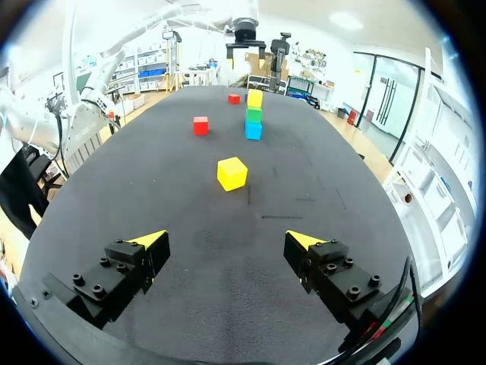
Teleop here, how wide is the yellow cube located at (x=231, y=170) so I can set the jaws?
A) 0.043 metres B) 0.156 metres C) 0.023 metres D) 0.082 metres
A
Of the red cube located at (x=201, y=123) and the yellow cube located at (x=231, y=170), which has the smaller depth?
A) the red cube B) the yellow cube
B
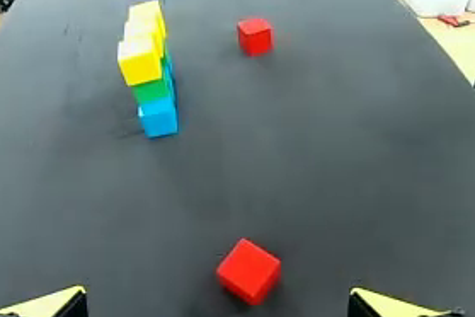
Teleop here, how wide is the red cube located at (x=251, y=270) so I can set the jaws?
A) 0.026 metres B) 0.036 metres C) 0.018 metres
B
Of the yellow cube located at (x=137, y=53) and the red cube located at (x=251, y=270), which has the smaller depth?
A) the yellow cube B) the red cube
B
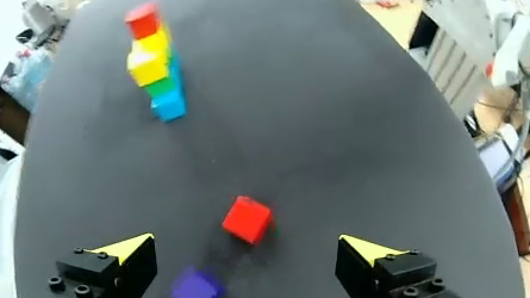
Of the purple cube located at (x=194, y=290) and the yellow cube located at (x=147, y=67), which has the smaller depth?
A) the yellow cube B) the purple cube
B
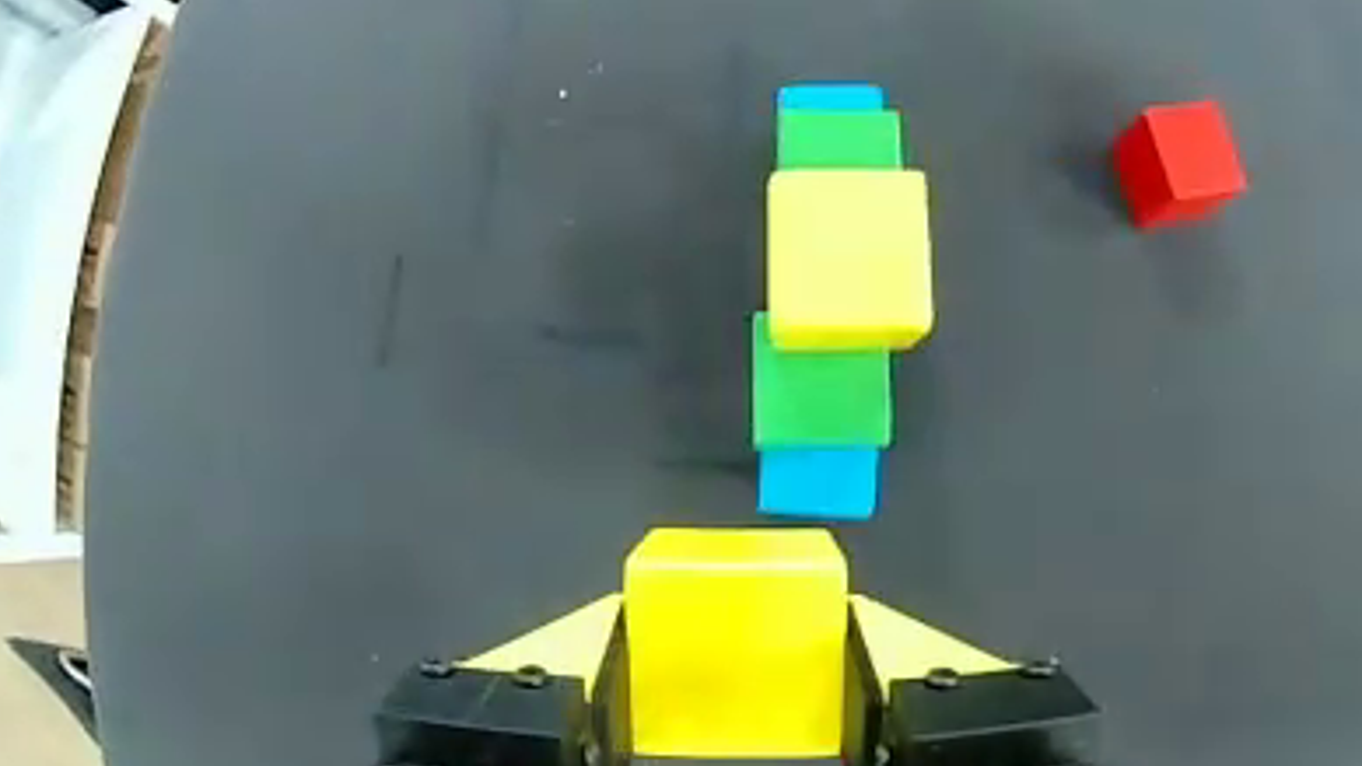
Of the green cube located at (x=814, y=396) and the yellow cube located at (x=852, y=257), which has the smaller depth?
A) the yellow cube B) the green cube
A
